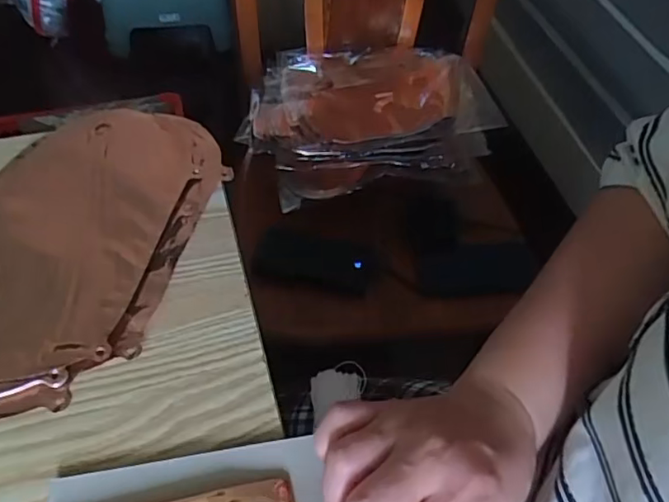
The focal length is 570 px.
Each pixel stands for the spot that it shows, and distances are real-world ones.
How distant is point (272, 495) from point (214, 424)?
52 mm

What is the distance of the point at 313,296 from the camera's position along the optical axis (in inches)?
30.40

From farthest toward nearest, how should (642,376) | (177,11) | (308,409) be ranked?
(177,11) > (308,409) > (642,376)

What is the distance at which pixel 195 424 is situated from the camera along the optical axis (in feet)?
1.041

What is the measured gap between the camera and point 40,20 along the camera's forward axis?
1871mm

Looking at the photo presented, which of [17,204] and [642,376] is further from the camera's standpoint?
[17,204]

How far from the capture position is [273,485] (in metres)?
0.295

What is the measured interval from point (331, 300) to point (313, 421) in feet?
0.831

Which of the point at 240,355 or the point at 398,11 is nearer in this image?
the point at 240,355

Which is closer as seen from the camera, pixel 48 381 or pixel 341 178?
pixel 48 381

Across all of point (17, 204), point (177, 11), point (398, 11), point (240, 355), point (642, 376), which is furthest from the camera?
point (177, 11)

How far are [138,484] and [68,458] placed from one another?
0.043m

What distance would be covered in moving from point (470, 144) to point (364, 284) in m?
0.246

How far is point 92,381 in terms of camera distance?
0.330 metres

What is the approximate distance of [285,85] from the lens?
886mm

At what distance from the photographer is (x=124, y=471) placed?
11.61 inches

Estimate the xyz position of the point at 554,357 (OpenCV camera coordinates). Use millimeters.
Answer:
(120, 58, 314)

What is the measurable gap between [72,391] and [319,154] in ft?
1.735

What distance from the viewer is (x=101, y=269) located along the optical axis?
0.385 m

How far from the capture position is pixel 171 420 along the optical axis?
1.043 feet

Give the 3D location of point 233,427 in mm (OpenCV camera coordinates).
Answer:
(-56, 97, 317)

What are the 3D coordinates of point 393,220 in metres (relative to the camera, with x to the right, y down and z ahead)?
(0.084, -0.044, 0.811)

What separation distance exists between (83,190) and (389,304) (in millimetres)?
466
